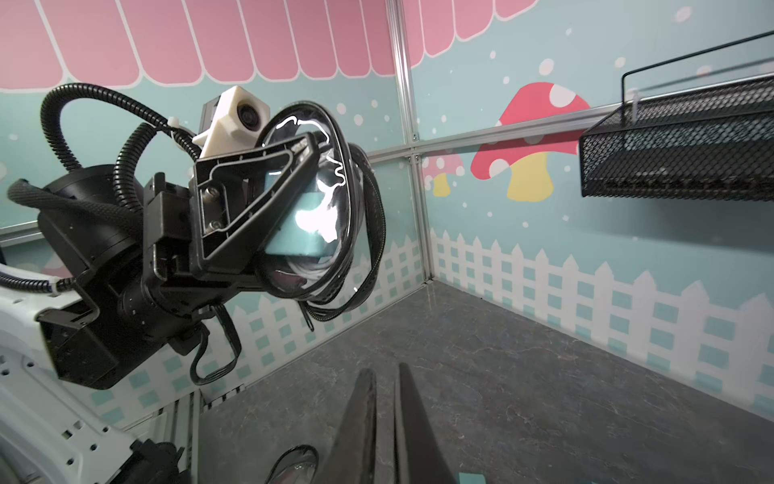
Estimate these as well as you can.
Prompt: Is the teal charger near <295, 241> left or right of the gripper, and by how much?
Options: right: 5 cm | left: 5 cm
Response: left: 5 cm

Prompt: In the wrist cam, what up/down offset separates the end effector's pointing axis from the teal charger near <295, 241>? Roughly is fine.
Response: up: 2 cm

Prompt: Along the gripper's pointing direction, how far is the fingertip plane from the teal charger near <295, 241>?
Options: 4 cm | 7 cm
Response: 7 cm

